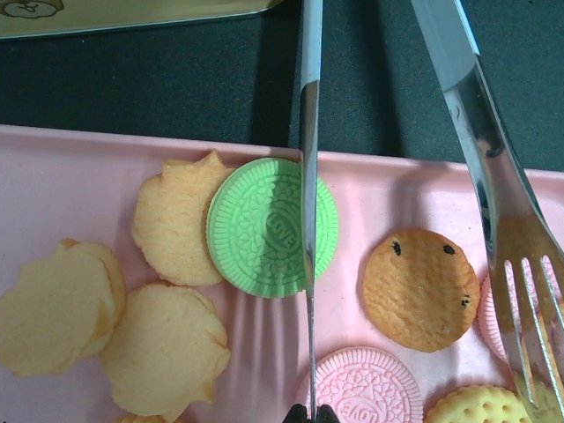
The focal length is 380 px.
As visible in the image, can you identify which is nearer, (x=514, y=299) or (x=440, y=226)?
(x=514, y=299)

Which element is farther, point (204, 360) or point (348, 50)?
point (348, 50)

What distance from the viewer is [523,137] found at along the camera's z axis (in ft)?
0.46

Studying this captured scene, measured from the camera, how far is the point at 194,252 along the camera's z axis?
119 millimetres

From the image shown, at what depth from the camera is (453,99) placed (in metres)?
0.11

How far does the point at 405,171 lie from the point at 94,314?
0.355 feet

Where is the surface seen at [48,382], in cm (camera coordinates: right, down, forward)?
(-7.8, 5.7, 13.4)

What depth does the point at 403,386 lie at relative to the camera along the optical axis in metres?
0.13

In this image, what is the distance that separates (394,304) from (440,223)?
0.03m

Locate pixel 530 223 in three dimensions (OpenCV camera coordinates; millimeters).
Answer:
(66, 3, 97)

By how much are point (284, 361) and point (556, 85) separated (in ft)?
0.48

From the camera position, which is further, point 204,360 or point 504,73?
point 504,73

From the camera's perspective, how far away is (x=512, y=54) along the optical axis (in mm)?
141

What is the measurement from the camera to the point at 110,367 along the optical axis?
0.12m

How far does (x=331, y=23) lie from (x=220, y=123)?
55 millimetres

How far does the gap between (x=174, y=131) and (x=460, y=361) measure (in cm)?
13.2

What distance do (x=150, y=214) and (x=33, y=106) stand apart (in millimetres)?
63

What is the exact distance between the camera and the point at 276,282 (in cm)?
11.8

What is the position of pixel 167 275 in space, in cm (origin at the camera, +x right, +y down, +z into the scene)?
(-3.4, 1.9, 11.9)

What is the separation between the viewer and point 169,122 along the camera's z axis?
0.14m

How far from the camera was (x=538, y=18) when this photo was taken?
5.56 inches
